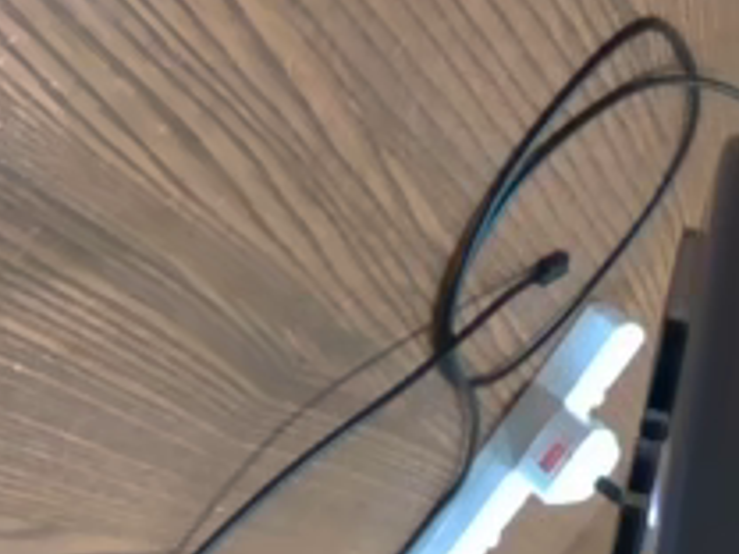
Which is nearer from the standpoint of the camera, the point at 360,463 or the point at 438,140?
the point at 438,140

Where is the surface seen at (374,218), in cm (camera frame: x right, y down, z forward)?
(0.3, -2.0, 41.3)

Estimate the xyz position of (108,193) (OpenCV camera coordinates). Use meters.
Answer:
(-0.066, -0.021, 0.309)

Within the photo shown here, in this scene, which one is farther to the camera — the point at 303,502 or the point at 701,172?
the point at 701,172

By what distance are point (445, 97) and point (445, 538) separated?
1.108ft

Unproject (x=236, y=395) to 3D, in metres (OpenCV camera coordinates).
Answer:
(-0.046, 0.043, 0.417)

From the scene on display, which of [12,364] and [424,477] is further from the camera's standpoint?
[424,477]

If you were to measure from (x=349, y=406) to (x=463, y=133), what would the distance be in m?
0.136

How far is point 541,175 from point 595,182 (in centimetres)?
5.8

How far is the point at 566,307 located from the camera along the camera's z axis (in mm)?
612

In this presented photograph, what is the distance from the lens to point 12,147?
27.7 cm

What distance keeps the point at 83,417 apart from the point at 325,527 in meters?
0.219

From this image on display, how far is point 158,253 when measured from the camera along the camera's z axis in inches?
13.32

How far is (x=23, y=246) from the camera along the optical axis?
0.980 ft

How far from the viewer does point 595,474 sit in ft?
2.112

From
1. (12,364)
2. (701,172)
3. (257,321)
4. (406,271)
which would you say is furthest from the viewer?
(701,172)

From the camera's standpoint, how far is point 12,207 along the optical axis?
0.944ft

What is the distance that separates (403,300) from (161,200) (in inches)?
6.36

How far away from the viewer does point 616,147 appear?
1.736 feet

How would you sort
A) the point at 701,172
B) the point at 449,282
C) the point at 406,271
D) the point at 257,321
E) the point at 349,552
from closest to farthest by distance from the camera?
the point at 257,321
the point at 406,271
the point at 449,282
the point at 349,552
the point at 701,172

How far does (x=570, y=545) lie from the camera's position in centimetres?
99.9

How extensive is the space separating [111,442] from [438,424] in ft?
0.762

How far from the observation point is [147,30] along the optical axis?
0.284 metres
